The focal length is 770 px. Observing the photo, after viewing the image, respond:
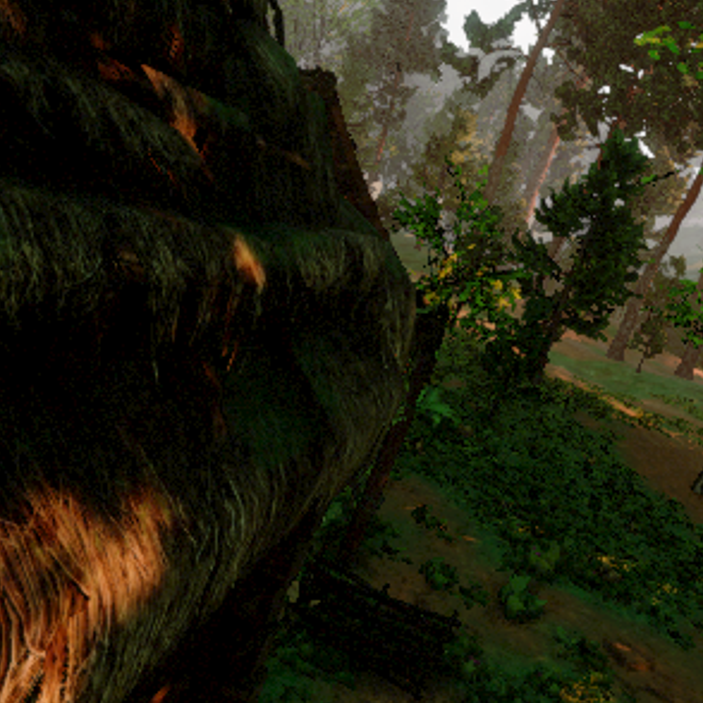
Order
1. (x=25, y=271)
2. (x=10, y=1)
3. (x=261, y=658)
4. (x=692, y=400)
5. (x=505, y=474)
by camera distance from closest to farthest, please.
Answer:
(x=25, y=271) → (x=10, y=1) → (x=261, y=658) → (x=505, y=474) → (x=692, y=400)

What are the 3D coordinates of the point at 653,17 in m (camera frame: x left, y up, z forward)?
(-18.06, 19.77, 43.45)

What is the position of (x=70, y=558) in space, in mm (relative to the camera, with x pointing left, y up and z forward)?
(598, -446, 1731)

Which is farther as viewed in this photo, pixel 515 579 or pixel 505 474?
pixel 505 474

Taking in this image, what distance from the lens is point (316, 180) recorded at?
468 cm

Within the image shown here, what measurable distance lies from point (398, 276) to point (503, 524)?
31.6 feet

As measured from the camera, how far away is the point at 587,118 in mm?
44200

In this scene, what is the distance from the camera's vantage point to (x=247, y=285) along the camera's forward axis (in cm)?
280

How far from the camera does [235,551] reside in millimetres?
2624

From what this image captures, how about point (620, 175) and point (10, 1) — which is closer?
point (10, 1)

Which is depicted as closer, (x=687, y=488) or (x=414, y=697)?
(x=414, y=697)

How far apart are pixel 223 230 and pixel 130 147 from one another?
20.0 inches

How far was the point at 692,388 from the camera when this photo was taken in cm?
3968

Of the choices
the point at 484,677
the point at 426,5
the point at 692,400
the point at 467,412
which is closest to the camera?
the point at 484,677

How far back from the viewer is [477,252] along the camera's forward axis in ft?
125

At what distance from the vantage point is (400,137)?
72572 millimetres

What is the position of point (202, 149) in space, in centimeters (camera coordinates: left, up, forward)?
(64, 89, 343)

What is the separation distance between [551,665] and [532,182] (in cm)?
6908

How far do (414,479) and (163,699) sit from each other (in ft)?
31.9

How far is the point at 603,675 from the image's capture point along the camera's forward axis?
10202mm

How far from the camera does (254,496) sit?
8.87ft

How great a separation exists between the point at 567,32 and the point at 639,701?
53.1m

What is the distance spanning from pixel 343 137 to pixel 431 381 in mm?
8258
